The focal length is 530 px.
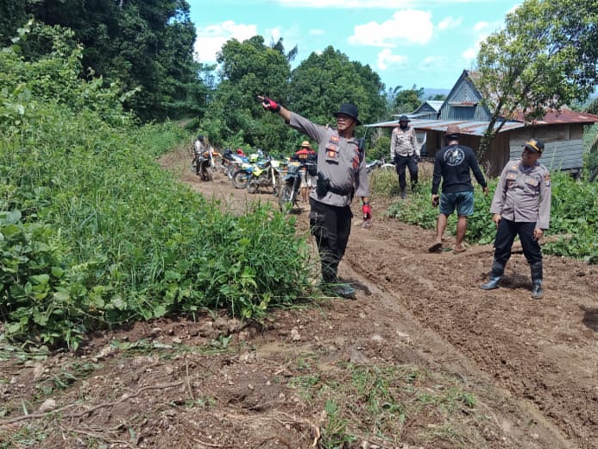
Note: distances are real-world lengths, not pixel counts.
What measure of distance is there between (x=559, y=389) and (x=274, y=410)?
212 cm

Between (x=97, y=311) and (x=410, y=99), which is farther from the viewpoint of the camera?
(x=410, y=99)

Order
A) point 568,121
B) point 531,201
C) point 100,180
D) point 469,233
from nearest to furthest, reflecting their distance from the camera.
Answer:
point 531,201
point 100,180
point 469,233
point 568,121

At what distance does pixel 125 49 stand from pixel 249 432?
103 feet

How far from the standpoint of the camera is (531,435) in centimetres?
328

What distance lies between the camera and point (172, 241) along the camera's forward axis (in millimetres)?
4266

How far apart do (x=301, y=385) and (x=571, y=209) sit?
20.2 feet

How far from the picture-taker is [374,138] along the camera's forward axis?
116ft

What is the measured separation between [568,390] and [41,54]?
67.1 feet

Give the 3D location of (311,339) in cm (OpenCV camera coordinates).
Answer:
(10, 88, 410)

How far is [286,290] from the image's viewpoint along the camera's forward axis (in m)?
4.60

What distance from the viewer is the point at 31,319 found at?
3.56 meters

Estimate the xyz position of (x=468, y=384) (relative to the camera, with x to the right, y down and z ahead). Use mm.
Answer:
(1226, 1155, 3747)

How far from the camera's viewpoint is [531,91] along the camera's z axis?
46.0ft

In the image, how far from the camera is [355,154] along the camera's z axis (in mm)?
4886

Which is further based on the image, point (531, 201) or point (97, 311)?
point (531, 201)

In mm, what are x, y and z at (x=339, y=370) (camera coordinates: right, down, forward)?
(272, 965, 3512)

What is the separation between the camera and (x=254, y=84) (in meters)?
29.5

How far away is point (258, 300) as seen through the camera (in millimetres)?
4330

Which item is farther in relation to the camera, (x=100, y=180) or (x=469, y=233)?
(x=469, y=233)

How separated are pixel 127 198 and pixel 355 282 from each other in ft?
8.72

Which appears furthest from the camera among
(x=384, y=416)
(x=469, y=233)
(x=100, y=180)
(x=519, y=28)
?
(x=519, y=28)

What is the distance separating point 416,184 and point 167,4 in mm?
31379
